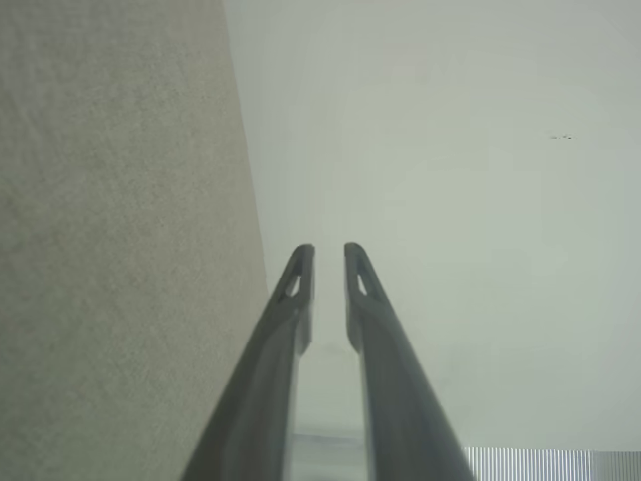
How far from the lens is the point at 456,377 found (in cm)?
94.7

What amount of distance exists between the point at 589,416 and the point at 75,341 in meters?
1.210

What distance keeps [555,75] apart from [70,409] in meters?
0.677

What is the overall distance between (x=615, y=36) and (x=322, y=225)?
1.893 feet

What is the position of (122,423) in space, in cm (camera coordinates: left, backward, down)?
(11.4, -19.1, 10.5)

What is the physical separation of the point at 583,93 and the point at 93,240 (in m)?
0.670

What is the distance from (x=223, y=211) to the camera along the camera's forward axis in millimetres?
302

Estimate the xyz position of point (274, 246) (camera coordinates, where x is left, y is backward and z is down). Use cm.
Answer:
(10.3, -72.9, 1.2)

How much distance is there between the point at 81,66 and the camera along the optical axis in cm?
14.7

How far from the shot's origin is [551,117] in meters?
0.513

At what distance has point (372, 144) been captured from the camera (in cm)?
57.3

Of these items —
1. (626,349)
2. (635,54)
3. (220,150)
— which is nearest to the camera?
(220,150)

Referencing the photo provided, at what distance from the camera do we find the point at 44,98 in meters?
0.132

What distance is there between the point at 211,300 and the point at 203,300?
1.5 cm

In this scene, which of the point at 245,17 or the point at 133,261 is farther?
the point at 245,17

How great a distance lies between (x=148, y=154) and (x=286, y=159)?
425mm

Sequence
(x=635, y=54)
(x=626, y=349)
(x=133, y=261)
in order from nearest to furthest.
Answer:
(x=133, y=261) < (x=635, y=54) < (x=626, y=349)

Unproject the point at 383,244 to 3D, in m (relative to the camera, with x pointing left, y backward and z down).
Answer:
(-0.135, -0.699, 0.008)

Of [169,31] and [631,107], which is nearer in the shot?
[169,31]

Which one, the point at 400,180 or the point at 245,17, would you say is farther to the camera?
the point at 400,180

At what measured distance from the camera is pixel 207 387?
0.287m

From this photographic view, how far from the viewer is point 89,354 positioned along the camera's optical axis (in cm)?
16.5

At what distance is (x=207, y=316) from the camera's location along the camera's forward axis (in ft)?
0.919
